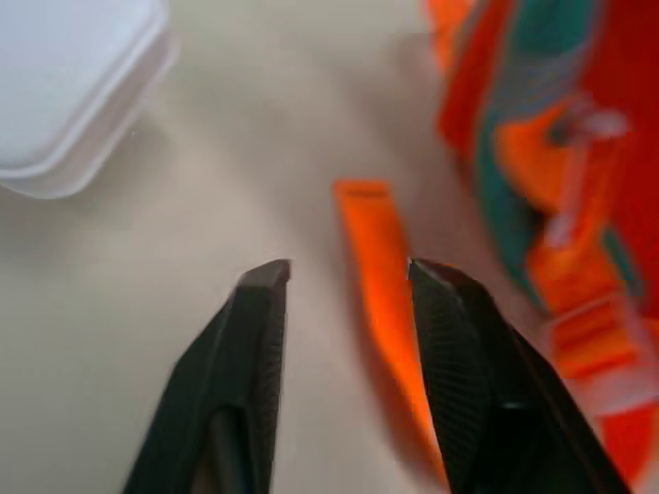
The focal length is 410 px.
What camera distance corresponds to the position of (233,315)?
6.9 centimetres

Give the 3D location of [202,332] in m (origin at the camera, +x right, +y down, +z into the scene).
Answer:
(-0.020, 0.014, 0.067)

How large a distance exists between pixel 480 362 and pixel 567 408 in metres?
0.014

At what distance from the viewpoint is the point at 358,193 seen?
184mm

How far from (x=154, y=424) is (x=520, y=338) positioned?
0.193ft

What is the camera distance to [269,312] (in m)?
0.070

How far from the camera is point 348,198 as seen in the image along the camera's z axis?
182 mm

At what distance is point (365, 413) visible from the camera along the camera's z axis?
0.122 metres

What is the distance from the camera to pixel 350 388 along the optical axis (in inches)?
4.96

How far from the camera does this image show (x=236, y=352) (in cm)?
6.3

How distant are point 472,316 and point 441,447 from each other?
0.099ft

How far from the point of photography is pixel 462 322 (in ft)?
0.217

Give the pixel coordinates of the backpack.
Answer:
(536, 133)

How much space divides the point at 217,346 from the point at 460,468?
1.76 inches

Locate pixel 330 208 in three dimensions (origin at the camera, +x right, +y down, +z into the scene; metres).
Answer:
(0.003, -0.017, 0.179)
